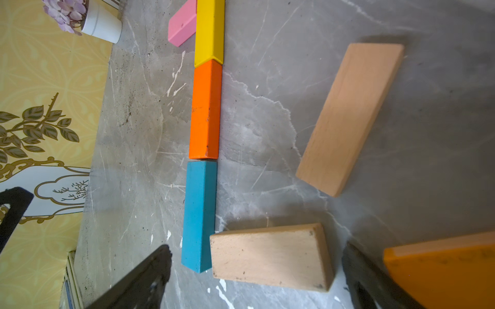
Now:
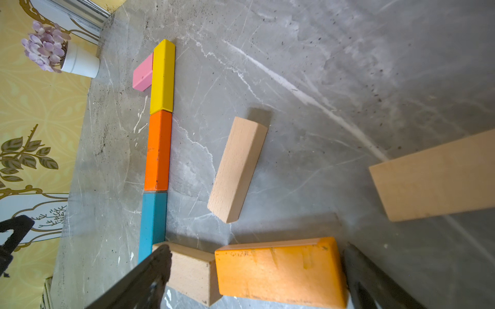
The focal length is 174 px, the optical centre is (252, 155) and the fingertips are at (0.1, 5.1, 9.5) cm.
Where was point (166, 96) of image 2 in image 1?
[217, 42]
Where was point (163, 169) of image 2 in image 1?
[214, 133]
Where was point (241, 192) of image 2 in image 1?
[356, 155]
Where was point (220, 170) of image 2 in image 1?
[320, 123]
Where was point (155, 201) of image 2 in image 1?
[206, 171]
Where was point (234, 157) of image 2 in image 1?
[350, 102]
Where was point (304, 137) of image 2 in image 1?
[488, 64]
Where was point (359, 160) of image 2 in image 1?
out of view
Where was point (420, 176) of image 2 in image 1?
out of view
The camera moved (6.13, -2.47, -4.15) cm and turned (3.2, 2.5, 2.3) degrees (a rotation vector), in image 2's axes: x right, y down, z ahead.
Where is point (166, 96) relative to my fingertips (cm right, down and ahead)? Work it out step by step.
Match in image 1: (217, 42)
Lens distortion: small
Corrected for the turn = (217, 42) rotated by (-3.2, -2.5, -2.3) degrees = (206, 56)
Parallax in x = 206 - 166 = 40 px
Pixels from centre = 206 - 252 = -46 px
Depth = (focal length · move right - pixels from centre · move ahead) / parallax = (174 · 6.13 - (-46) · (-4.15)) / 40 = (1066.62 - 190.9) / 40 = 875.72 / 40 = 21.9 cm
Right of the camera ≈ -10.8 cm
Down from the camera ≈ -7.0 cm
Offset = (right, down, depth) - fingertips = (-10.8, -7.0, 21.9) - (0.1, 5.1, 9.5) = (-10.9, -12.1, 12.4) cm
Between the fingers? no
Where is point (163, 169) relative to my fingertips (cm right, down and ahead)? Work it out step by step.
Match in image 1: (214, 133)
Lens distortion: small
Corrected for the turn = (214, 133) rotated by (-3.2, -2.5, -2.3) degrees = (206, 144)
Parallax in x = 206 - 163 = 43 px
Pixels from centre = 206 - 252 = -46 px
Depth = (focal length · move right - pixels from centre · move ahead) / parallax = (174 · 6.13 - (-46) · (-4.15)) / 43 = (1066.62 - 190.9) / 43 = 875.72 / 43 = 20.4 cm
Right of the camera = (x - centre x) · depth / focal length = (163 - 252) · 20.4 / 174 = -10.4 cm
Down from the camera = (y - centre y) · depth / focal length = (169 - 155) · 20.4 / 174 = 1.6 cm
Offset = (right, down, depth) - fingertips = (-10.4, 1.6, 20.4) - (0.1, 5.1, 9.5) = (-10.5, -3.5, 10.9) cm
Between the fingers? no
